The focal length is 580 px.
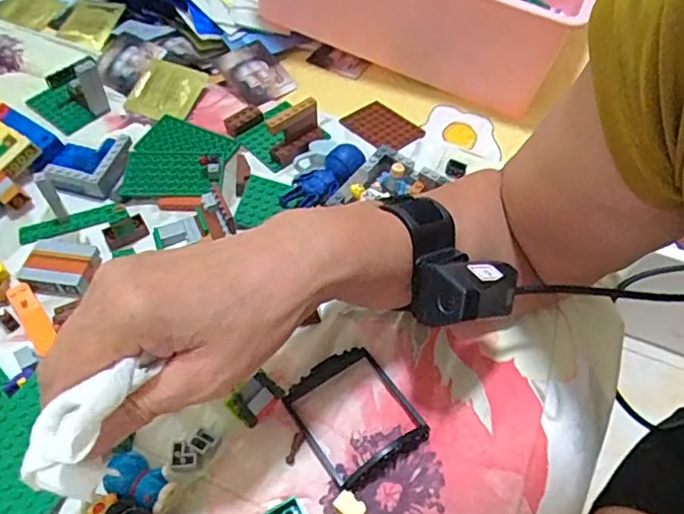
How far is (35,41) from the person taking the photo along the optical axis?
0.587 m

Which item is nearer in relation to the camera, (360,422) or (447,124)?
(360,422)

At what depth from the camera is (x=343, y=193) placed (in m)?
0.444

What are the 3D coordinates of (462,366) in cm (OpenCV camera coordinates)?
(8.0, 7.2, 38.5)

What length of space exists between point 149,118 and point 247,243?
1.010 ft

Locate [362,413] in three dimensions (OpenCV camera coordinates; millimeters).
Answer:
(13, 97, 359)

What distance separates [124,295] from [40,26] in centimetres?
53.6

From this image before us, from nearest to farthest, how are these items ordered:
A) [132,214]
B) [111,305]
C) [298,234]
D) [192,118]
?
[111,305] → [298,234] → [132,214] → [192,118]

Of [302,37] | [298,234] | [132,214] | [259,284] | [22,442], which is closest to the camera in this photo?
[259,284]

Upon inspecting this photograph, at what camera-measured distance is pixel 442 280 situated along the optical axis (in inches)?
11.86

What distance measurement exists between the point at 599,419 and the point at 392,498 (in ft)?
0.497

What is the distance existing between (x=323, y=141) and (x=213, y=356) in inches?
11.73

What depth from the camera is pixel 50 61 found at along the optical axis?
582mm

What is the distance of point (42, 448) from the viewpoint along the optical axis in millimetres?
237

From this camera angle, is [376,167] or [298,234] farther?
[376,167]

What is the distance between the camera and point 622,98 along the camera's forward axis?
0.252 m

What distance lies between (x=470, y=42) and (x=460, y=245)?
11.54 inches

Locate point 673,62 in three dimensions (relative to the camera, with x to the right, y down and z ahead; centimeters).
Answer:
(12.7, -7.4, 22.2)

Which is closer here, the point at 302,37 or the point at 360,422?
the point at 360,422

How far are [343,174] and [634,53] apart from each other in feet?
0.819

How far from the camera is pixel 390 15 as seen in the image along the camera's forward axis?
0.545 m

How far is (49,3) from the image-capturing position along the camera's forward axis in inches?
25.05

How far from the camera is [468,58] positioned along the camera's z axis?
55.8cm
